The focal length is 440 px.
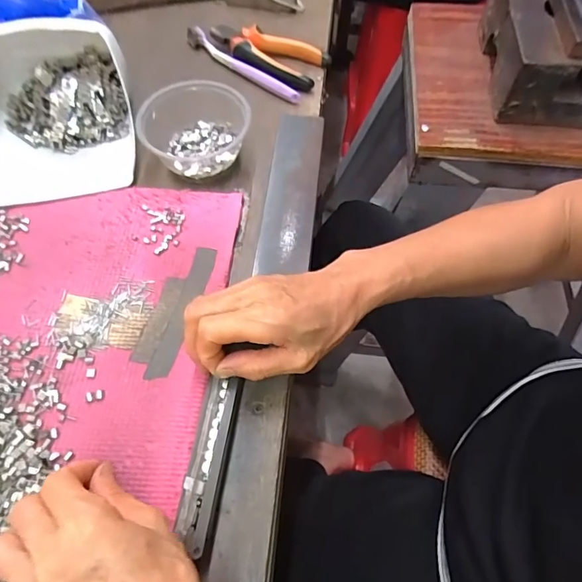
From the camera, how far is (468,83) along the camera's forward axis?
0.567 metres

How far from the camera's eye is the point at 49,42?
457 mm

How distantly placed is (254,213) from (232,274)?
7.0 centimetres

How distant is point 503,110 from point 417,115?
97 millimetres

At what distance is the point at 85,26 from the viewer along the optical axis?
0.428 metres

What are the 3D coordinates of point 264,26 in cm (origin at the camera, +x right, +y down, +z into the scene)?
(-3.6, -36.7, 60.8)

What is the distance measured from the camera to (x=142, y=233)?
1.322ft

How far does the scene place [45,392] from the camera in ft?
1.093

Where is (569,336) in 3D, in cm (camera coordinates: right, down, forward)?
(51.7, 8.4, 81.3)

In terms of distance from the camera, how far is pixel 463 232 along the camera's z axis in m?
0.351

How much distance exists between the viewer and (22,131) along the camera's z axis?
0.464 metres

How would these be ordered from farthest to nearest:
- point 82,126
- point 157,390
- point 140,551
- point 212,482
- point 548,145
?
point 548,145 → point 82,126 → point 157,390 → point 212,482 → point 140,551

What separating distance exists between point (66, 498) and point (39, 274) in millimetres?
221

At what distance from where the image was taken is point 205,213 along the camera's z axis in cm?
41.6

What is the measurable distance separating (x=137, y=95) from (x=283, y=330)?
1.285ft

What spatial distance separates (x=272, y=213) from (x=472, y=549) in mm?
337

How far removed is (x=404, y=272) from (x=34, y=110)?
1.375 feet

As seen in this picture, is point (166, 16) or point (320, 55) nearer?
point (320, 55)

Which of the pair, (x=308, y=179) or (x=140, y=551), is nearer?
(x=140, y=551)

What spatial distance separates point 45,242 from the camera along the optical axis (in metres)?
0.400

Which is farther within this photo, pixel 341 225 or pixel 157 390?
pixel 341 225

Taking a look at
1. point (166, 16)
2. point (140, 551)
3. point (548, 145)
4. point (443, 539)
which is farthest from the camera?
point (166, 16)

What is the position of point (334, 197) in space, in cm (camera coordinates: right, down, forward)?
(10.4, -22.4, 104.5)
